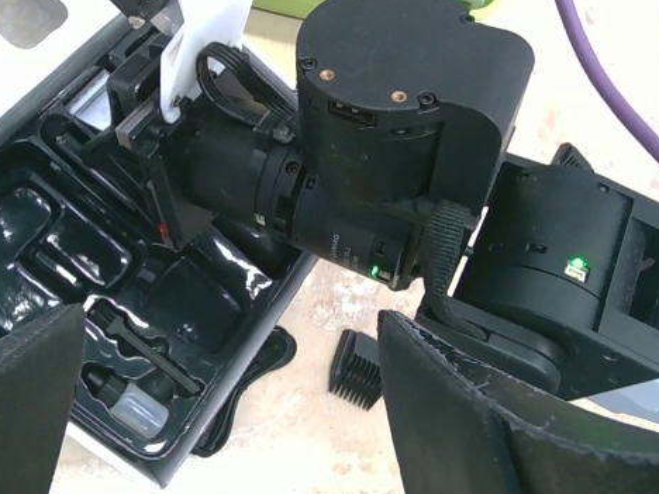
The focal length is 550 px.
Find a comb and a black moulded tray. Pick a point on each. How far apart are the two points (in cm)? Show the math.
Comb: at (355, 379), depth ≈ 43.5 cm
Black moulded tray: at (23, 228), depth ≈ 35.5 cm
Difference across the image ≈ 25.9 cm
Depth difference = 43.5 - 35.5 = 8.0 cm
Total distance = sqrt(difference across the image^2 + depth difference^2) = sqrt(25.9^2 + 8.0^2) = 27.1 cm
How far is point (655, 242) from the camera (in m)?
0.20
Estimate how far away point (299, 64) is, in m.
0.16
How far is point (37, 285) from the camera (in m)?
0.35
